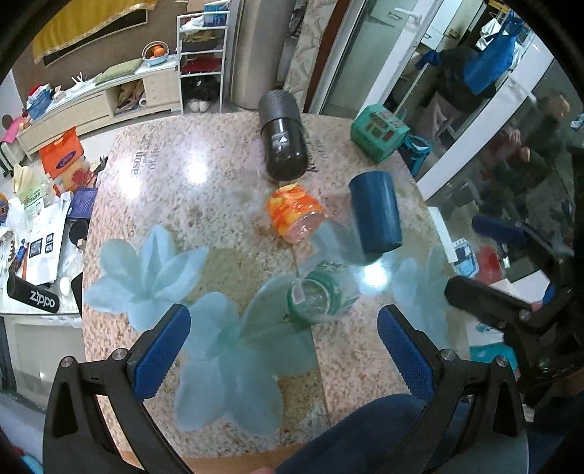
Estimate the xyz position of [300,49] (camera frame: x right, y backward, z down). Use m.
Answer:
(0.087, -1.035, -1.233)

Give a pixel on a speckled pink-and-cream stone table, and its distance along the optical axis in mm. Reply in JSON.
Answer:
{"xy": [204, 204], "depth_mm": 311}

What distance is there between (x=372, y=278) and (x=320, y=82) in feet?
5.200

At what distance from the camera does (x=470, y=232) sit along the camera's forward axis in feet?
4.452

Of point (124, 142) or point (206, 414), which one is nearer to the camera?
point (206, 414)

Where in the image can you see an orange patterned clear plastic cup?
(295, 212)

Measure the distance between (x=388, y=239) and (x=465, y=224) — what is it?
1.706 meters

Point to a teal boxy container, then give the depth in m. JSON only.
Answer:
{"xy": [378, 131], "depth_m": 0.367}

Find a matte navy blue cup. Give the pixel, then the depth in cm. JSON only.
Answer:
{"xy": [376, 213], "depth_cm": 30.0}

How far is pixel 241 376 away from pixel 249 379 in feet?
0.035

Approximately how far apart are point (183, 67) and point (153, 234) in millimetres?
1572

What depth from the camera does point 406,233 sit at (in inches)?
14.61

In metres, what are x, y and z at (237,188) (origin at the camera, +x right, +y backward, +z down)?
(-0.076, -0.333, -0.083)

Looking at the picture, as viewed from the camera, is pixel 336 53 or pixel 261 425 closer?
pixel 261 425

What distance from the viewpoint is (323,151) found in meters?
0.409

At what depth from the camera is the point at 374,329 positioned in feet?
0.942

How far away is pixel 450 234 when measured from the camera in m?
1.244

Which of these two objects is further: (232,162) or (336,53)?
(336,53)

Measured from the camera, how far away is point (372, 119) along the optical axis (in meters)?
0.365

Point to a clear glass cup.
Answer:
(321, 292)

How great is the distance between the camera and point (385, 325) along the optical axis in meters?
0.100

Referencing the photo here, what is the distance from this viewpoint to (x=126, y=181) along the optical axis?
0.977ft

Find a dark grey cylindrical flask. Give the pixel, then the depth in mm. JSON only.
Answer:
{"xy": [281, 140], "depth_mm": 303}
